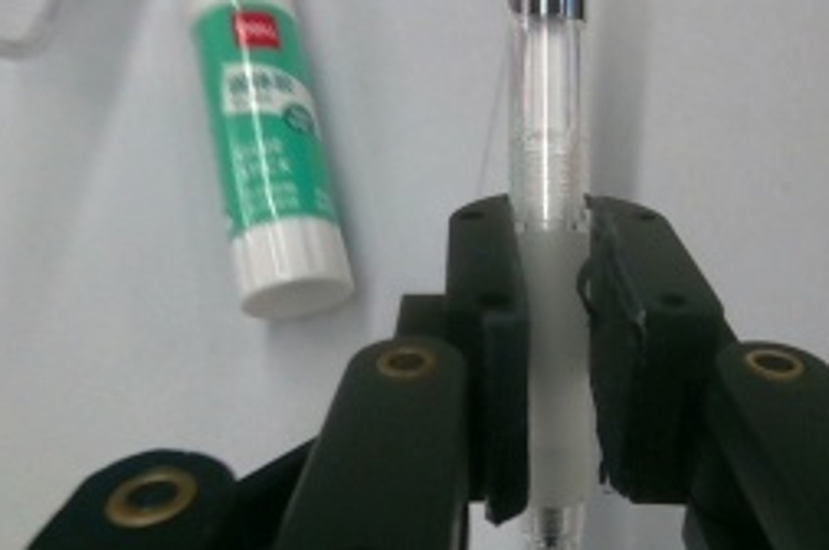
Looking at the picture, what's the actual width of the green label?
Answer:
About 2.3 centimeters.
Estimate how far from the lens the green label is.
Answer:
About 15.3 centimeters.
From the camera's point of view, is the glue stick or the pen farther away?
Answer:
The glue stick.
